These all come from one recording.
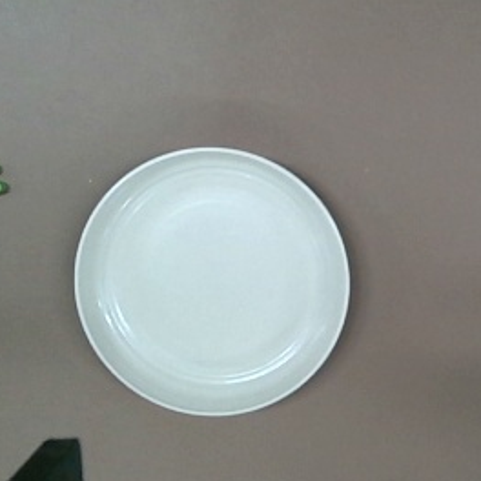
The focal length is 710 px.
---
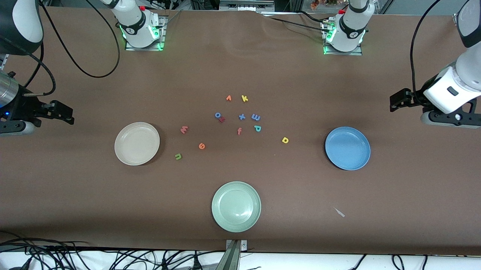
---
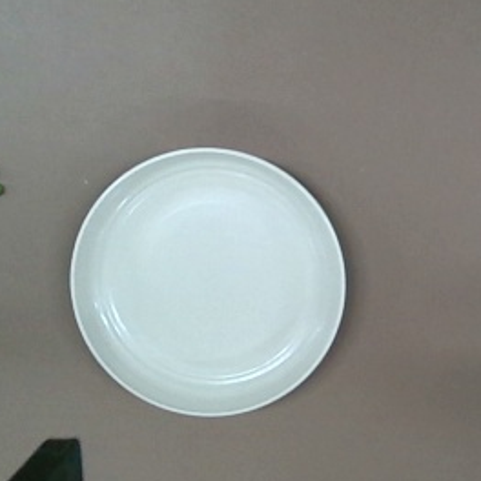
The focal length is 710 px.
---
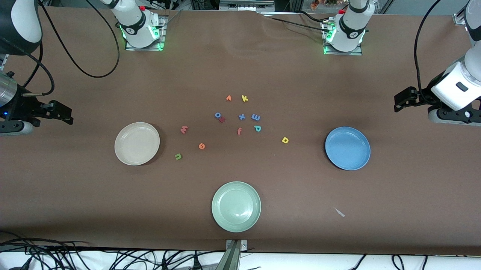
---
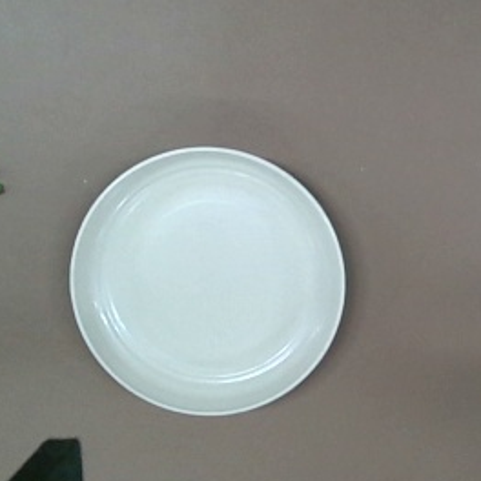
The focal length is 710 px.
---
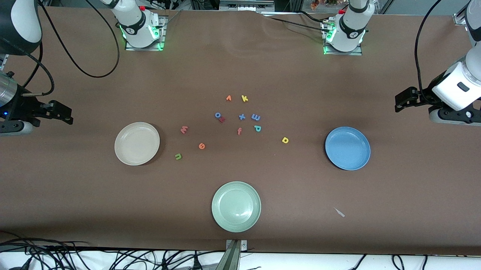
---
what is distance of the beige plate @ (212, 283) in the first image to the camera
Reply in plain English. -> I'd estimate 530 mm.
